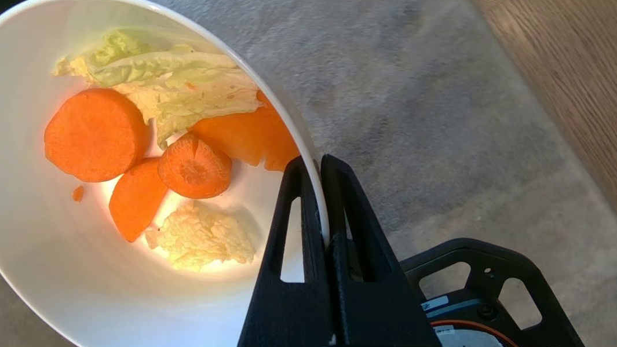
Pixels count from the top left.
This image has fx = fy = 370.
Q: What's the distance to pixel (455, 4) from the camera position in centimetres? Number only.
A: 65.0
Q: Work out how far pixel (198, 11) is from the camera's viewpoint. Use centimetres. Number only.
A: 70.4
Q: Tell me the distance from the camera to pixel (520, 245). Use centimetres. Number only.
A: 71.3
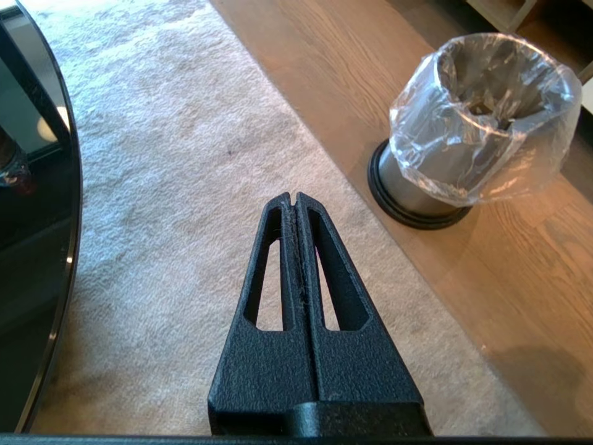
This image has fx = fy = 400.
Q: What's the distance to pixel (426, 29) from the camera position in centimetres? Number only.
A: 109.0
Q: Work out how far pixel (526, 264) is from the camera's viewpoint. Use centimetres. Number only.
A: 84.0
Q: Tell me the distance from the camera to pixel (304, 27). Use centimetres. Number only.
A: 103.6
